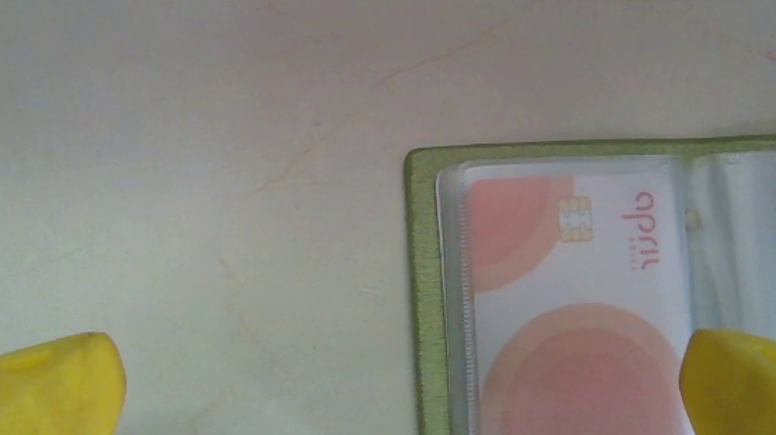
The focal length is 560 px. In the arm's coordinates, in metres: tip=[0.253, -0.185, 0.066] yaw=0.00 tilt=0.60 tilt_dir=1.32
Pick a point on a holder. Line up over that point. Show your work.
Holder: pixel (425, 326)
Where the gripper would land: (367, 315)
Gap right in the image ≈ 0.014 m
Gap up in the image ≈ -0.003 m
Image right, in the arm's axes = (cos(yaw), sin(yaw)) = (cos(0.00), sin(0.00)) = (1.000, 0.000)
Image up, in the arm's axes = (-sin(yaw), cos(yaw)) = (0.000, 1.000)
Move = gap right × image right + gap up × image up = 0.014 × (1.000, 0.000) + (-0.003) × (0.000, 1.000) = (0.014, -0.003) m
Target = tip + move = (0.253, -0.185) + (0.014, -0.003) = (0.267, -0.188) m
Length of the move = √(0.014² + (-0.003)²) = 0.014 m
Lined up already (within 0.02 m)? 0.014 < 0.02, so yes
